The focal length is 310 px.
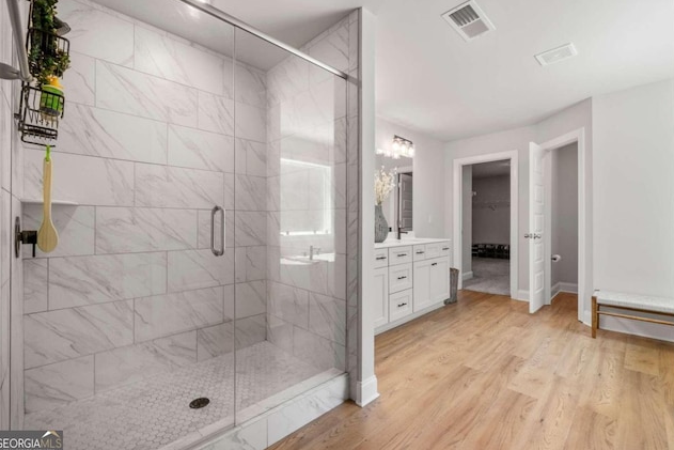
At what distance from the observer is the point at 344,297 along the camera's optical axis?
2082 millimetres

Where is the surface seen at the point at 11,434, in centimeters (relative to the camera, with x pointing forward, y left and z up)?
(95, 100, -64)

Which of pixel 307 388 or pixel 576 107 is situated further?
pixel 576 107

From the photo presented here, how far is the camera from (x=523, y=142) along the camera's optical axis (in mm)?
4434

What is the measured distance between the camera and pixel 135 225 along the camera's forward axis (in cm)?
198

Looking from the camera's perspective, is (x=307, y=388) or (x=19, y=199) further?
(x=307, y=388)

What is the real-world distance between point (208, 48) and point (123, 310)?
180 cm

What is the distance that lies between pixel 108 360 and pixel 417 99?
11.8 ft

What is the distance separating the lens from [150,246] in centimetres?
203

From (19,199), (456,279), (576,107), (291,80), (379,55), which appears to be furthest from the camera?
(456,279)

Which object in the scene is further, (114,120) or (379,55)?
(379,55)

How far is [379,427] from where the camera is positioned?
5.68 feet

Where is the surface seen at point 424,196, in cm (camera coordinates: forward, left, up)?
(468, -132, 43)

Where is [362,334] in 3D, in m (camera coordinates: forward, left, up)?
(1.98, -0.16, -0.70)

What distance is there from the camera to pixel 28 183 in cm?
159

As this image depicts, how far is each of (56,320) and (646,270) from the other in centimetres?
486

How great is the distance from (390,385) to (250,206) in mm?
1590

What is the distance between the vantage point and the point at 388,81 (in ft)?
10.1

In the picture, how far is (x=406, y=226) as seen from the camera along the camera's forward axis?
4.28 meters

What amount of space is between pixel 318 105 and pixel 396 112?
202 centimetres

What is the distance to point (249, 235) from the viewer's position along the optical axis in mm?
2183

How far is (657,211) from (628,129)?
33.9 inches

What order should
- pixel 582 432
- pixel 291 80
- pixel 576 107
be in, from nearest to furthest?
pixel 582 432 → pixel 291 80 → pixel 576 107
